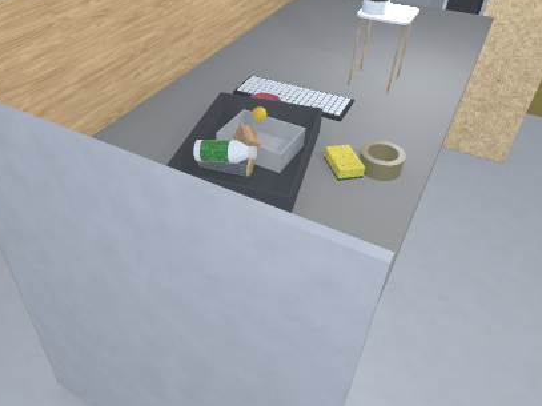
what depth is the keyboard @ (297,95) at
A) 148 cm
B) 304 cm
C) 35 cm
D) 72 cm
A) 148 cm
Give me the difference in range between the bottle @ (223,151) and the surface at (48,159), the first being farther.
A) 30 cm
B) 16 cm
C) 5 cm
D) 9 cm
A) 30 cm
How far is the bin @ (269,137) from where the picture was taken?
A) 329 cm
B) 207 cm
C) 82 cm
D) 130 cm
D) 130 cm
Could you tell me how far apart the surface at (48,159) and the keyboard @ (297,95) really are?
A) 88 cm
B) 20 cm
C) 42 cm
A) 88 cm
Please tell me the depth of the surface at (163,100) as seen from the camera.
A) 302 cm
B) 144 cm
B) 144 cm
